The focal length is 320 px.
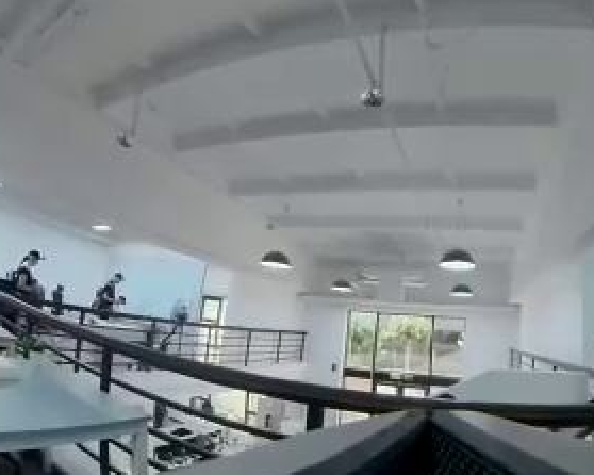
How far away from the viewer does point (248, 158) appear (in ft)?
18.612

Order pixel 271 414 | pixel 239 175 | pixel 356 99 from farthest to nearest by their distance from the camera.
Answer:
pixel 271 414
pixel 239 175
pixel 356 99

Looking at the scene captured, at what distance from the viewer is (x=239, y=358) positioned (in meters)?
7.193

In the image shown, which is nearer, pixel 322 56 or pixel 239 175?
pixel 322 56

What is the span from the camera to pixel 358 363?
23.892 ft

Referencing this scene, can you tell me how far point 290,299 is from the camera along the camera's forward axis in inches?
330.22

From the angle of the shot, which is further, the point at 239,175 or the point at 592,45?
the point at 239,175

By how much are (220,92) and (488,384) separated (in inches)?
173.57

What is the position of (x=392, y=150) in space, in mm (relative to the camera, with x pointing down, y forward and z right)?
(-1305, 4481, 1338)

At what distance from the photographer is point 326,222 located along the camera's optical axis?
6.797 meters

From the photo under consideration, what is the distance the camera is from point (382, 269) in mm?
7505

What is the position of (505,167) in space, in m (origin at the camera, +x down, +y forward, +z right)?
(-1.127, 4.025, 3.028)

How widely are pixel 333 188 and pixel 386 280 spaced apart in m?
2.944

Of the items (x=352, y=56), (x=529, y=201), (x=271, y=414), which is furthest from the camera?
(x=271, y=414)

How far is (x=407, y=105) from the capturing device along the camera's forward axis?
3507mm

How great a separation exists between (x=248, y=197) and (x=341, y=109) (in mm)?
3136

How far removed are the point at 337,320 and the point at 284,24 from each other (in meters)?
6.432

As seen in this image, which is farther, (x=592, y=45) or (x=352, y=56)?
(x=352, y=56)

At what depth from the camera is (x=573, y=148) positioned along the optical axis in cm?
235.3

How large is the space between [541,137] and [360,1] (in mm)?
2756

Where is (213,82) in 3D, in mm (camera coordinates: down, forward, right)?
(-1864, 3941, -1093)

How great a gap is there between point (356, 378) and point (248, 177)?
16.675 feet

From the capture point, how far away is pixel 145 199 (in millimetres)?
5315
